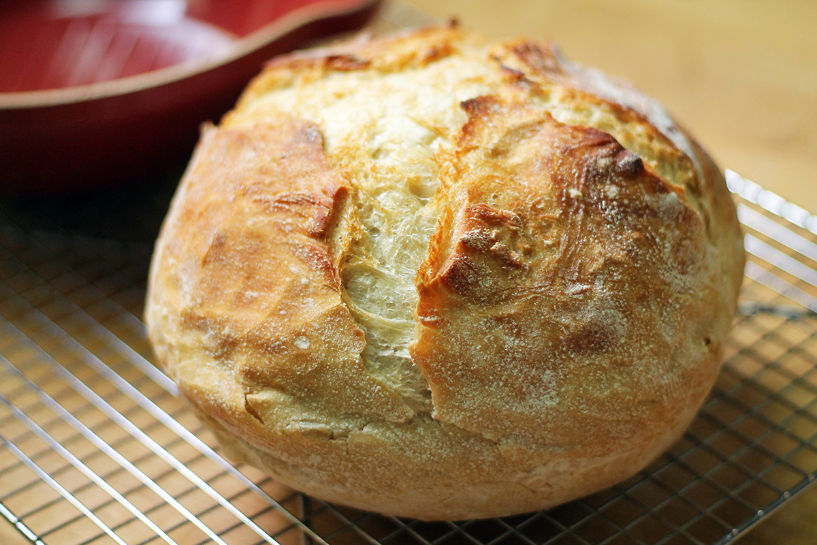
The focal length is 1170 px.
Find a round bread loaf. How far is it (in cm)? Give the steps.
Position in the image: (444, 277)
Opposite edges: (150, 273), (739, 281)
Apparent size = sqrt((739 - 150)^2 + (281 - 273)^2) = 589 px
Physical size ≈ 20.0 cm
Distance from the camera = focal length * physical size / apparent size = 1170 * 20.0 / 589 = 39.7 cm
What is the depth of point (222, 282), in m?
0.405
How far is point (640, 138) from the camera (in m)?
0.426
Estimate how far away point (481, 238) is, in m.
0.382
